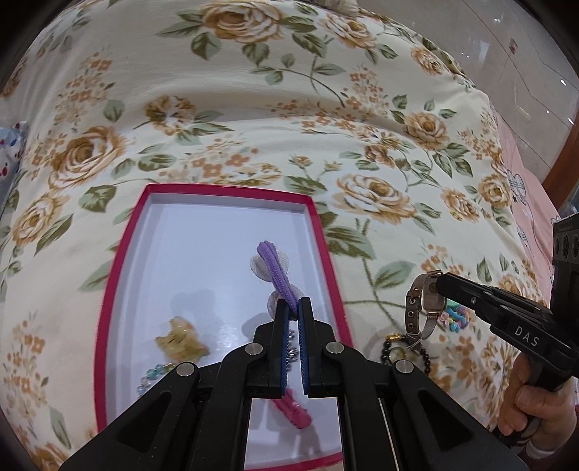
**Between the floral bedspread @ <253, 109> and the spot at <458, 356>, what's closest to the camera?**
spot at <458, 356>

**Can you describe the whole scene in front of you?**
A white tray with a dark red rim sits on a pale fabric printed with roses and leaves, and it holds a few small items, including something yellowish and something pink. Bracelets and other small trinkets lie on the fabric to the right of the tray. Black gripper parts reach in from the bottom and the right, and a hand is visible at the right edge.

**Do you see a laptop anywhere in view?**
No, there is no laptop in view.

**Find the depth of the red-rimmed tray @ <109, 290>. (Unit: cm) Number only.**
14.2

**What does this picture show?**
It shows black gripper parts over a red-rimmed white tray of small items on a floral fabric, with jewelry-like trinkets beside it and a person's hand at the right.

